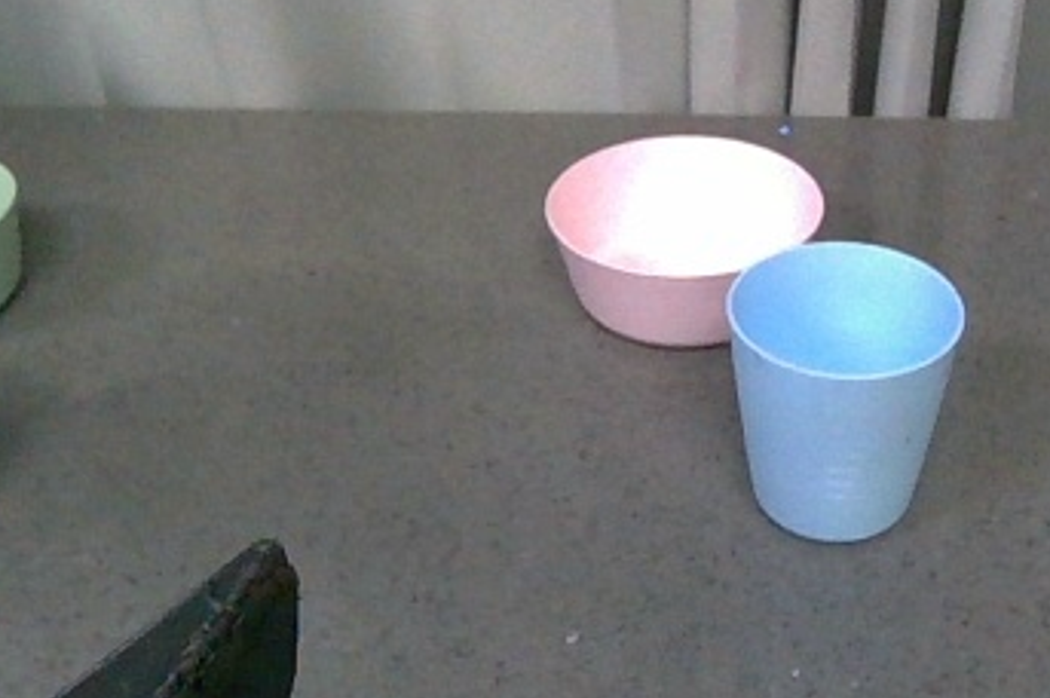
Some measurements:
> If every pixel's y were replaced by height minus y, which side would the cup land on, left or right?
Right.
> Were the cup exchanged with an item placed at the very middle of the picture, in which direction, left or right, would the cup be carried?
Left.
